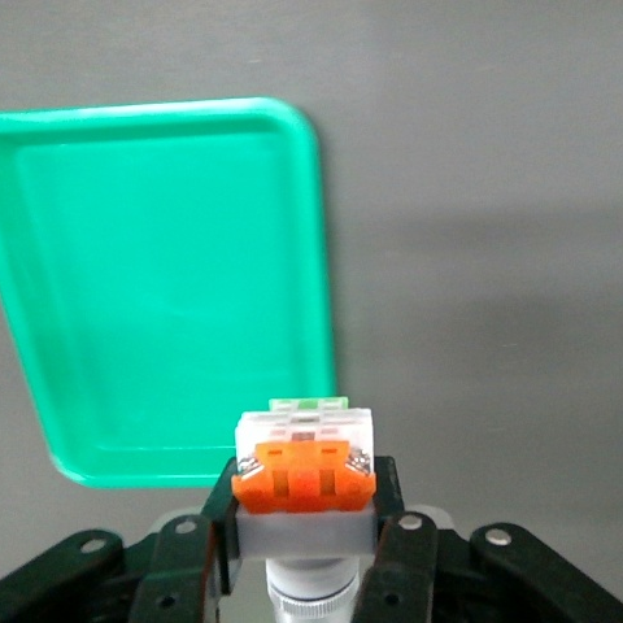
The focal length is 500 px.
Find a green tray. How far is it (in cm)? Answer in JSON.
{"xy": [151, 232], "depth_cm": 40.9}
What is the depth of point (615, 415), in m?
0.459
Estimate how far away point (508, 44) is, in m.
0.352
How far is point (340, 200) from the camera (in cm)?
39.5
